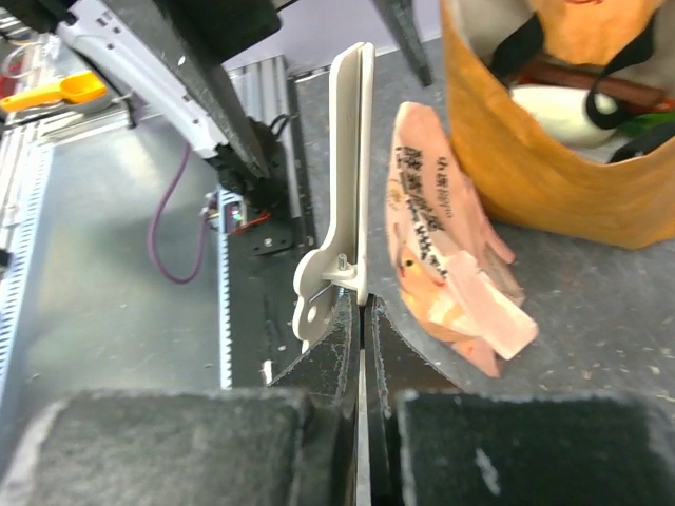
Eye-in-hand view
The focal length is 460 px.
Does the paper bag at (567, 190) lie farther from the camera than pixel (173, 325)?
No
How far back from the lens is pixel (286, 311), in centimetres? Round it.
61 centimetres
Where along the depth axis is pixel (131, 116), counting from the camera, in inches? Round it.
35 inches
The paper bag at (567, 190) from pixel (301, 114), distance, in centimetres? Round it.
53 centimetres
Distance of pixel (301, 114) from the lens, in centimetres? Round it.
78 centimetres
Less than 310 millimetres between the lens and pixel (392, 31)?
Yes
